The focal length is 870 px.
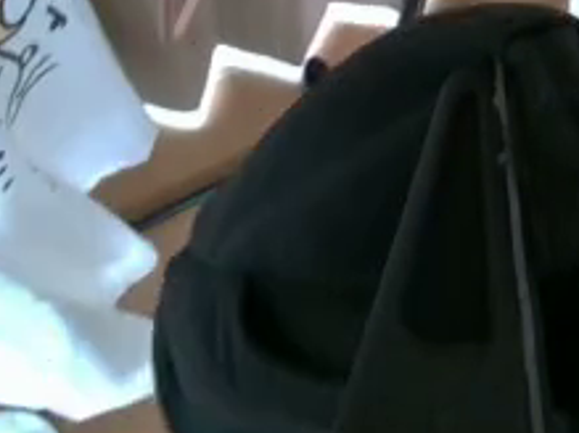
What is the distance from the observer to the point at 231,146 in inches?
53.96

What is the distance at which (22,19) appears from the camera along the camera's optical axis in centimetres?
64.9

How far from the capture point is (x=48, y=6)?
66.9 centimetres

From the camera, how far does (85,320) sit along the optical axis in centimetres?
61.5

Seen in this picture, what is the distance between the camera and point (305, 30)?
4.269ft

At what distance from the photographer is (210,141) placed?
1.38 m

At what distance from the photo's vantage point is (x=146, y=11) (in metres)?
0.98

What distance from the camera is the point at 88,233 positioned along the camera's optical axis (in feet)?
2.46

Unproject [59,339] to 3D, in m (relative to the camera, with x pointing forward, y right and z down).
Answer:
(0.532, -0.125, 0.067)

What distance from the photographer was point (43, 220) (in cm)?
63.2
